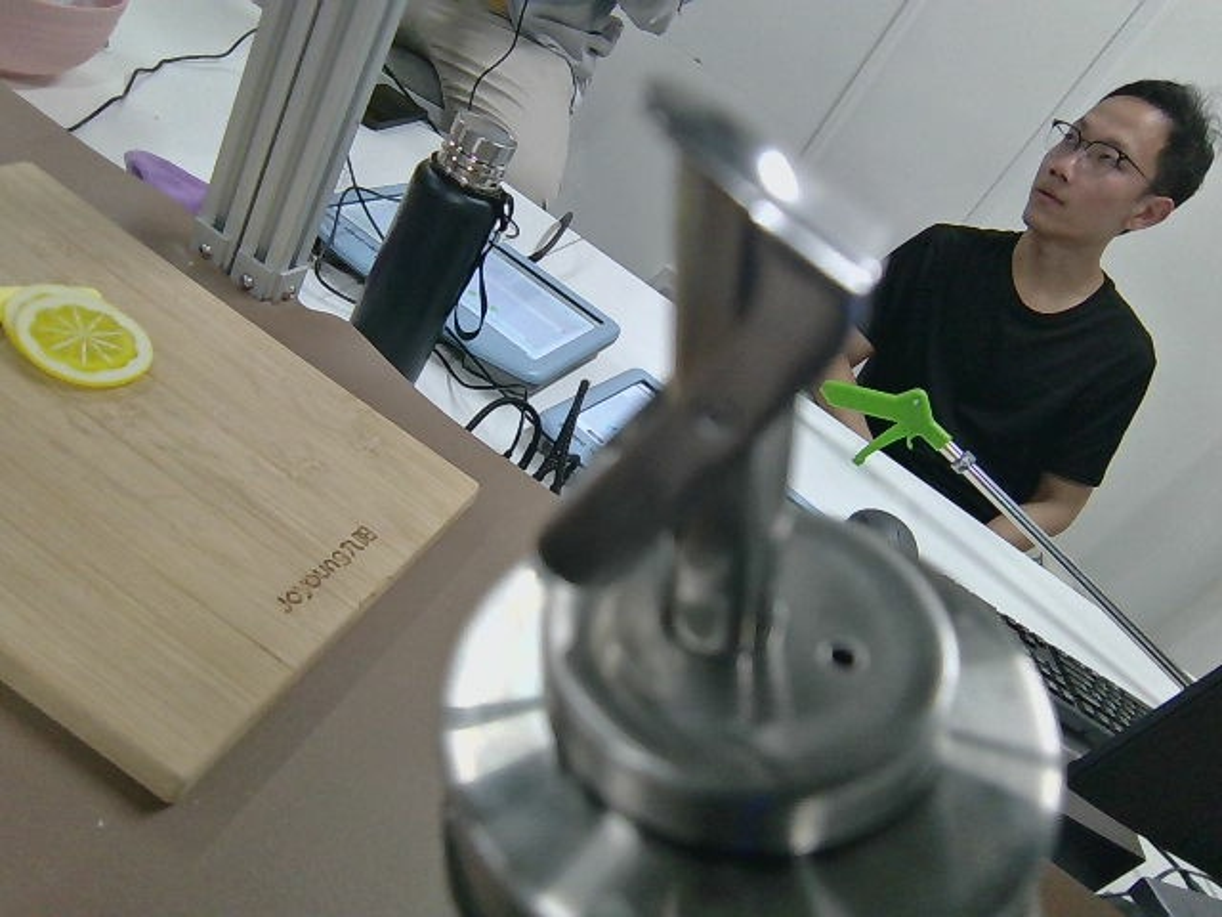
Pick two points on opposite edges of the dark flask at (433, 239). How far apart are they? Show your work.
True span ≈ 6.7 cm
Endpoints: (395, 219), (476, 263)
Apparent span = sqrt((476 - 395)^2 + (263 - 219)^2) = 92 px
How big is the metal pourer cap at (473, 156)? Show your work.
True span ≈ 5.4 cm
Endpoints: (460, 184), (492, 119)
Apparent span = sqrt((492 - 460)^2 + (184 - 119)^2) = 72 px
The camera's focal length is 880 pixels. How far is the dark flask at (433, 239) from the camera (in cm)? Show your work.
Depth = focal length * true span / apparent span = 880 * 6.7 / 92 = 64.1 cm
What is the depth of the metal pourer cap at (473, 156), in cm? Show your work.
Depth = focal length * true span / apparent span = 880 * 5.4 / 72 = 66.0 cm
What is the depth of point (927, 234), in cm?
151.9
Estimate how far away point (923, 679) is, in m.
0.148
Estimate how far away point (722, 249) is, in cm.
12.2
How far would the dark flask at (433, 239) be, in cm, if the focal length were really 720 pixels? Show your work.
Depth = focal length * true span / apparent span = 720 * 6.7 / 92 = 52.4 cm
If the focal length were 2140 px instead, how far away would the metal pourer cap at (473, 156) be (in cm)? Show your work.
Depth = focal length * true span / apparent span = 2140 * 5.4 / 72 = 160.5 cm
